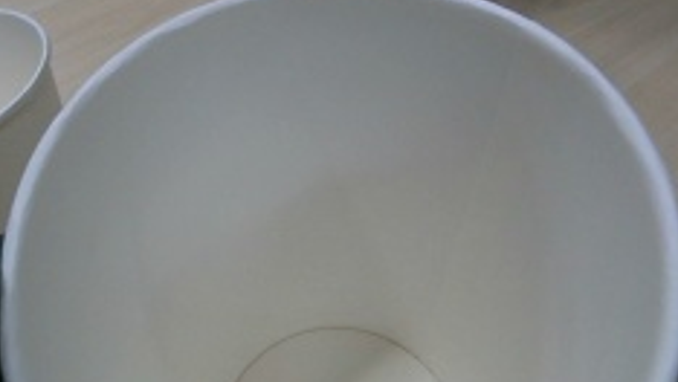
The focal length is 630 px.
the camera and the spot at pixel <546, 21> less than 610 millimeters apart? Reply YES or NO.
YES
Compute the depth of the cup at <337, 270> in camera coordinates.
144 millimeters
How far is it from the cup at <337, 270> over to the spot at pixel <546, 21>?
264 millimeters
Which is the more distant of the spot at pixel <10, 296> and the spot at pixel <79, 73>?
the spot at pixel <79, 73>
